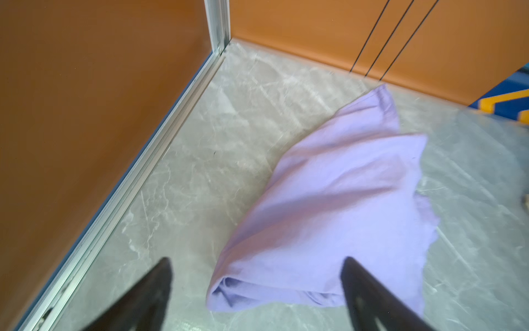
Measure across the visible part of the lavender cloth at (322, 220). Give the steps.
True size ≈ 27.3 cm
Edges: (321, 306), (324, 123)
Apparent size = √((324 − 321)² + (306 − 123)²) = 183 px
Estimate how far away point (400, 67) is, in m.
0.419
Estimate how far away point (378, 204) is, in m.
0.231
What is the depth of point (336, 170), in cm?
27.3
